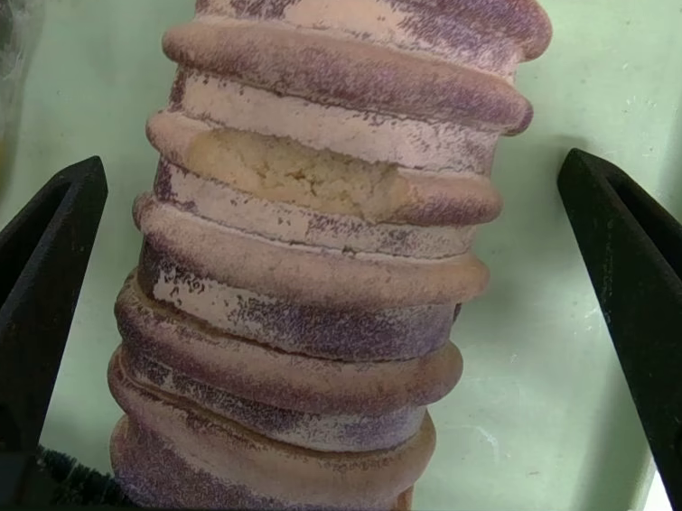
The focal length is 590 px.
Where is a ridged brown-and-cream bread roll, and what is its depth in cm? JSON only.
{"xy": [329, 233], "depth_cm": 9.5}
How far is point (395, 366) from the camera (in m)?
0.102
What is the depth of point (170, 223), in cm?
10.3
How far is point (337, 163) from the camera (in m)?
0.094
